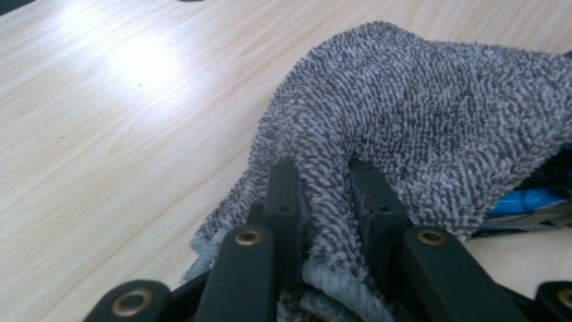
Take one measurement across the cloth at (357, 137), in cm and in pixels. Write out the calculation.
Real span ≈ 9.6 cm
Endpoints: (288, 74), (466, 238)
Span in pixels = sqrt((466 - 288)^2 + (238 - 74)^2) = 242 px
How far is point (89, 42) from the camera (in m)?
0.22
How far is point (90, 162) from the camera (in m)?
0.17
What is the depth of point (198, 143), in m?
0.17
